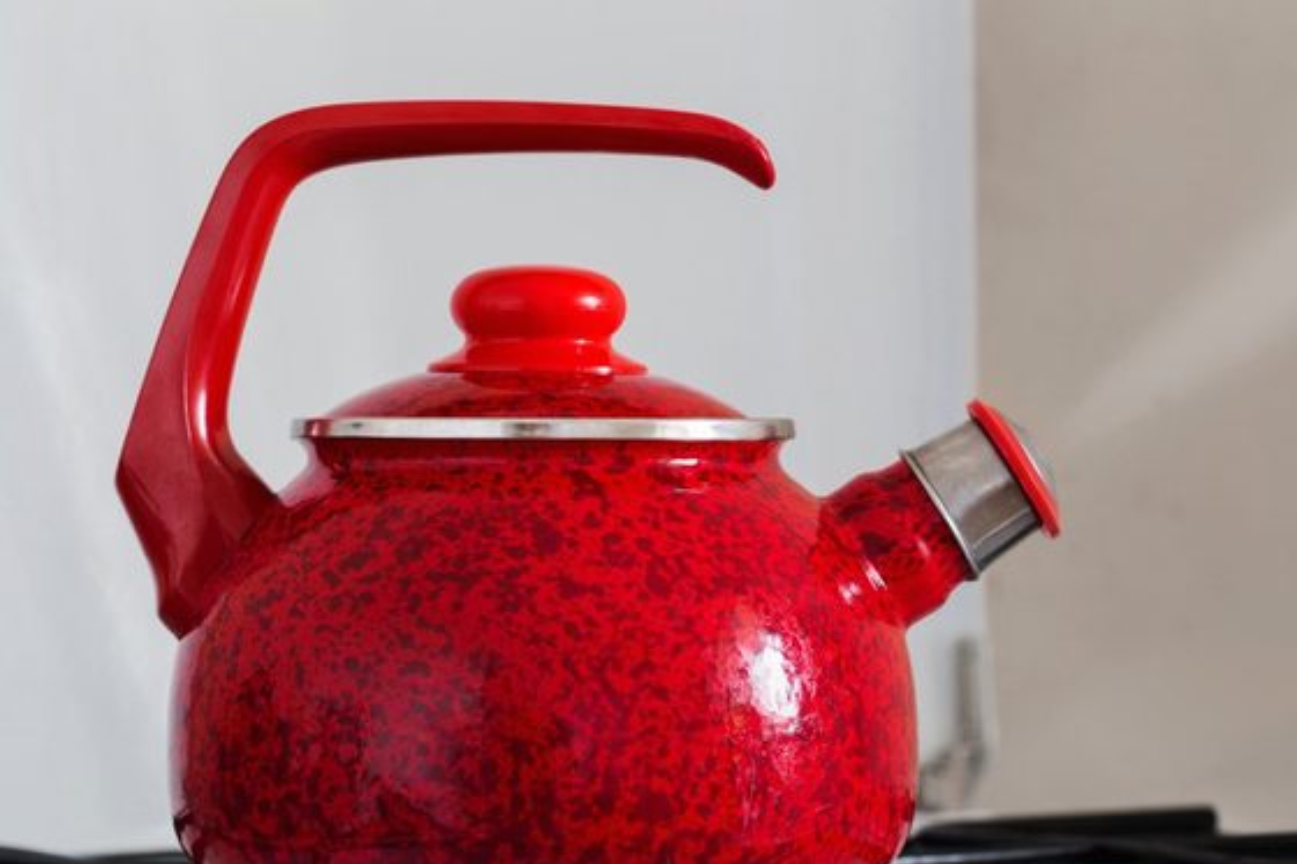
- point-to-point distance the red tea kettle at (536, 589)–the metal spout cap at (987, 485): 15.9 cm
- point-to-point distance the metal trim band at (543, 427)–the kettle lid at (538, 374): 3.6 cm
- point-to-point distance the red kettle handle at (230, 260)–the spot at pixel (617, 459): 13.9 cm
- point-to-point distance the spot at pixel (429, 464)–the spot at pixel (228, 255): 10.2 cm
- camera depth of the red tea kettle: 93.4 cm
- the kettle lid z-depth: 99.1 cm
